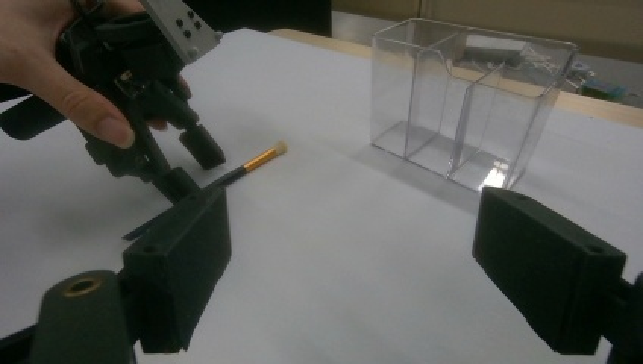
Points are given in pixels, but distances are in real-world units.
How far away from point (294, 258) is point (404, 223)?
8.3 cm

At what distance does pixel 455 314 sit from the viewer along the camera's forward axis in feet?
0.610

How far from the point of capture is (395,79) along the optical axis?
26.1cm

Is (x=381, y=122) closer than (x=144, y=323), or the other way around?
(x=144, y=323)

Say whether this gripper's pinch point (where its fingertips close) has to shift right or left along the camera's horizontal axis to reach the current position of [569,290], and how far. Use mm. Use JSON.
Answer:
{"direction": "right", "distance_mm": 43}

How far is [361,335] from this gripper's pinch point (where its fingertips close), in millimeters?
104

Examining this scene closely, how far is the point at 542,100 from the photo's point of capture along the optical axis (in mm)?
197

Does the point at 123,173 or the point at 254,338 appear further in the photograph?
the point at 123,173

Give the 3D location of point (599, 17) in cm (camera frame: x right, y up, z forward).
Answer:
(99.9, 59.0, 117.8)

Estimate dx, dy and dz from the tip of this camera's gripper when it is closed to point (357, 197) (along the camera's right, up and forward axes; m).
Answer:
(0.020, -0.006, 0.153)

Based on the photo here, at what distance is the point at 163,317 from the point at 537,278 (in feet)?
0.274

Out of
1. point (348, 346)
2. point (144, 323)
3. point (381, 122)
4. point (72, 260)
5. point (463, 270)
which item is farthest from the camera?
point (381, 122)

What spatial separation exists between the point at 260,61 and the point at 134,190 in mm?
303

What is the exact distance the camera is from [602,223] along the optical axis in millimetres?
228

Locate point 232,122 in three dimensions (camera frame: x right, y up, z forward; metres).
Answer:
(-0.100, 0.067, 0.371)

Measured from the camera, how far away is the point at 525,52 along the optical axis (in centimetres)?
23.4

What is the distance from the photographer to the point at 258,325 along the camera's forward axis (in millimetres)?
189

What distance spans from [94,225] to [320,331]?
0.201 m

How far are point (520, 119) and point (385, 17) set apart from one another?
5.735 feet

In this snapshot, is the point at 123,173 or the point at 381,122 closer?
the point at 123,173

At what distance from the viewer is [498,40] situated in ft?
0.803

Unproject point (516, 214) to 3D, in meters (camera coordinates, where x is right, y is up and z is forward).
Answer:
(0.049, -0.008, 0.083)

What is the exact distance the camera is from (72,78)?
185mm

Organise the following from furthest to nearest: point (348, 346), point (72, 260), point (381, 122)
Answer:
point (381, 122) > point (72, 260) > point (348, 346)

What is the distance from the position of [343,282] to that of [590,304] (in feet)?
0.493

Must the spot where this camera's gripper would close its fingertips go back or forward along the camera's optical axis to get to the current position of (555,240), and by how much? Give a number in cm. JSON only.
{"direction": "back", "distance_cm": 4.1}

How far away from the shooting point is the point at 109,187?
0.296 m
